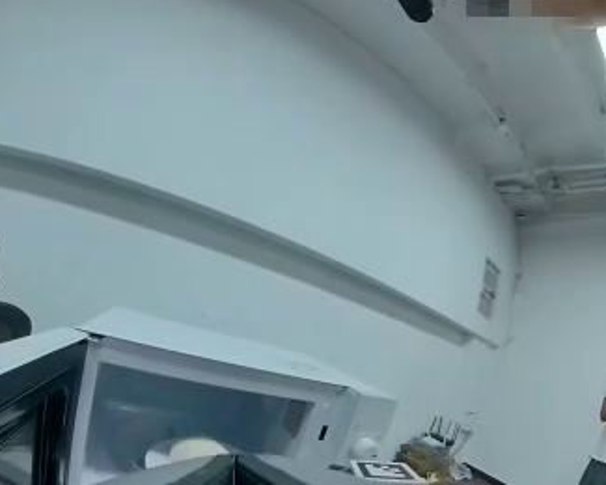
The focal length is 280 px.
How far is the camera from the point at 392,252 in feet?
6.255

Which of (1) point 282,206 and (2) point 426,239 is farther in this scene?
(2) point 426,239

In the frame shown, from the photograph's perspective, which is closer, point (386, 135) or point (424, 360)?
point (386, 135)

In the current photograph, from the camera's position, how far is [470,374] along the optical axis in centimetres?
274.7

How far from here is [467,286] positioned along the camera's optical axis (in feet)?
8.122

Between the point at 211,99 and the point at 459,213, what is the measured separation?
2130mm

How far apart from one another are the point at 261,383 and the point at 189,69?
1.512m

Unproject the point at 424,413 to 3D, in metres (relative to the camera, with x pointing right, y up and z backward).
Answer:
(1.204, -1.484, -2.291)

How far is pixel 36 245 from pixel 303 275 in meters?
1.413

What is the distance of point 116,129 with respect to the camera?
1.070 meters

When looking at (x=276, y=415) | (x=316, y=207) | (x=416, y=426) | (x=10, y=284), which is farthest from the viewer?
(x=416, y=426)

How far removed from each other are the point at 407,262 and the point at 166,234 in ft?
5.102

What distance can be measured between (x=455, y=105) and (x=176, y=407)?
9.318 ft

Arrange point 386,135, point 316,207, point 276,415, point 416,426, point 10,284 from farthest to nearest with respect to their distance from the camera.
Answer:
point 416,426
point 386,135
point 316,207
point 10,284
point 276,415

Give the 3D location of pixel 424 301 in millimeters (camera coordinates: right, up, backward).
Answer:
(913, -400, -2083)

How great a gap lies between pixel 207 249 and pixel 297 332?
721 mm

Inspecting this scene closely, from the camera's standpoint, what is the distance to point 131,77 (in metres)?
1.130

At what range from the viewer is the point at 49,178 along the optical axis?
0.995 meters

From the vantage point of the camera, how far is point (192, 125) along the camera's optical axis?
1.264 metres

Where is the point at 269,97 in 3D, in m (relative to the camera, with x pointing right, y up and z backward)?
(-0.151, 0.781, -1.513)

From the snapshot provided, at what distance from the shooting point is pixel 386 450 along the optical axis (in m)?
2.022

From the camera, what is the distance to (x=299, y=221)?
4.992 ft

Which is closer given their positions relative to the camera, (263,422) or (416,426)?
(263,422)
